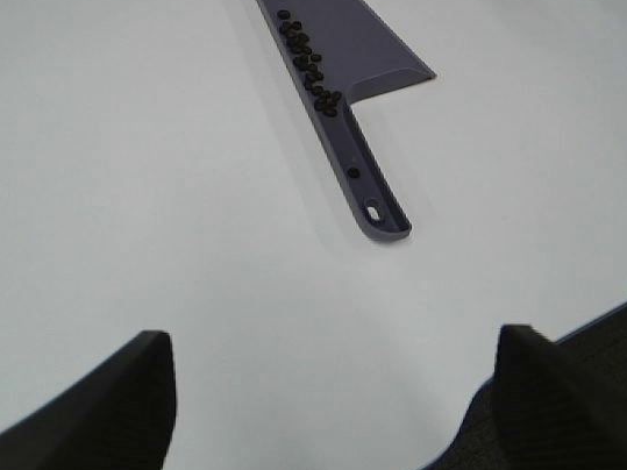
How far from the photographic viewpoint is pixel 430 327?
0.352 meters

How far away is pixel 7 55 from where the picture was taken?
482mm

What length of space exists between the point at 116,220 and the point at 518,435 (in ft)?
1.125

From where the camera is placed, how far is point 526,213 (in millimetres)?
389

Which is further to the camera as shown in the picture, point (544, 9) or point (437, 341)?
point (544, 9)

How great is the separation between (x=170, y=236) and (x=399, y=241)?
15.5cm

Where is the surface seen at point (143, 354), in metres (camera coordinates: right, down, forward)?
(-0.030, 0.021, 0.105)

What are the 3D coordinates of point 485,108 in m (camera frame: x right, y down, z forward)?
(0.132, -0.097, 0.435)

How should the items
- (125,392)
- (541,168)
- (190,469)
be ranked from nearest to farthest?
1. (125,392)
2. (190,469)
3. (541,168)

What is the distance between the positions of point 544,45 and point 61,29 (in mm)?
406

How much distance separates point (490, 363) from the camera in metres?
0.339

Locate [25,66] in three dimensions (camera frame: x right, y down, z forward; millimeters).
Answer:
(-234, -137, 475)

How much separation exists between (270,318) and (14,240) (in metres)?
0.184

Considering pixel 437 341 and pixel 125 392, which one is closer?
pixel 125 392

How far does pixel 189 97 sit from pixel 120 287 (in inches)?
6.46

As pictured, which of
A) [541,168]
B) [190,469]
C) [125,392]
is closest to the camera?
[125,392]

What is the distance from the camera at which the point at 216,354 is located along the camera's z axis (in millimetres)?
350

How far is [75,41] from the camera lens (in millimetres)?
487

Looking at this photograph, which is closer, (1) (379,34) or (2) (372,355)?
(2) (372,355)

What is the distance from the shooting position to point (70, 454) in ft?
0.254

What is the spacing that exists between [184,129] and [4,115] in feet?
0.462

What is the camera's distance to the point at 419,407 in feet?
1.076

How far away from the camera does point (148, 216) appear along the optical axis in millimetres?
401
